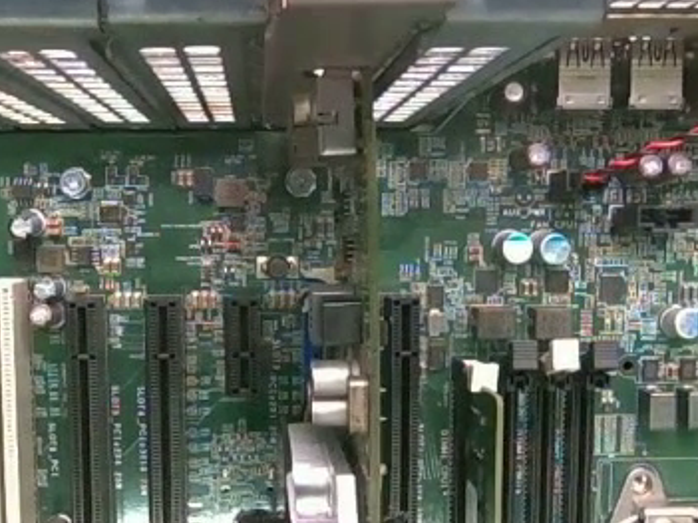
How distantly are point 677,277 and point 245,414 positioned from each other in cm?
12.1

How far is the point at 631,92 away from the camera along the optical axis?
0.198m

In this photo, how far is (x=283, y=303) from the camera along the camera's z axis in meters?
0.206

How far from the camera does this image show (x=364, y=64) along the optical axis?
0.408ft

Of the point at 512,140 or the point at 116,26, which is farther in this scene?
the point at 512,140

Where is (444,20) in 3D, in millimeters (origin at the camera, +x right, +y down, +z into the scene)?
(12, -30, 101)

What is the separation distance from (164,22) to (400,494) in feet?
0.490

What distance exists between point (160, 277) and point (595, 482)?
130 mm

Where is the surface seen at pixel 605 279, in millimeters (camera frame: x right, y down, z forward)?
(68, 5, 215)

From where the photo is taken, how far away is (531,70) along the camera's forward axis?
20.3cm

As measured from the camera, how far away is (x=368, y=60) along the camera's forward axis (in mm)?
120

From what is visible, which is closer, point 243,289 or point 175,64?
point 175,64

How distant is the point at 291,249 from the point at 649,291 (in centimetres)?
9.7

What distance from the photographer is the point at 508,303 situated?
213mm

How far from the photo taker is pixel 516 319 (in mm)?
212

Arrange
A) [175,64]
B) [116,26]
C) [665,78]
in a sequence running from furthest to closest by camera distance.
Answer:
[665,78] > [175,64] > [116,26]

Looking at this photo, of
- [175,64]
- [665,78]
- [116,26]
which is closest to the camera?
[116,26]

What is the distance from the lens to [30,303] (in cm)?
19.5

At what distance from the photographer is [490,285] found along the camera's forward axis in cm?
21.2

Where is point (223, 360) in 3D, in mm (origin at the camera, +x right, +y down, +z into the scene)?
(-33, 26, 205)

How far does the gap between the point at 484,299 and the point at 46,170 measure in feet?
0.393

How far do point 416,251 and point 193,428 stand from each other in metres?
0.075
